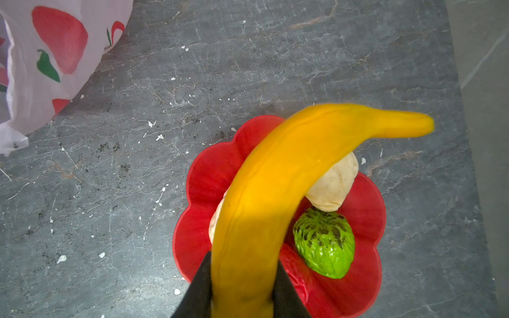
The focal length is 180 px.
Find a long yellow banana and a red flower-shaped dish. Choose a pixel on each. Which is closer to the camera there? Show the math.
Long yellow banana: pixel (326, 130), depth ≈ 6.9 cm
Red flower-shaped dish: pixel (343, 297), depth ≈ 21.4 cm
Compare the depths: 6.9 < 21.4
Closer to the camera: long yellow banana
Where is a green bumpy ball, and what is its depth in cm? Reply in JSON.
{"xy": [322, 230], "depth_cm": 19.9}
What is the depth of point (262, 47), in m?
0.299
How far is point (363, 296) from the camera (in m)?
0.207
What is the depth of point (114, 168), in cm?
26.1
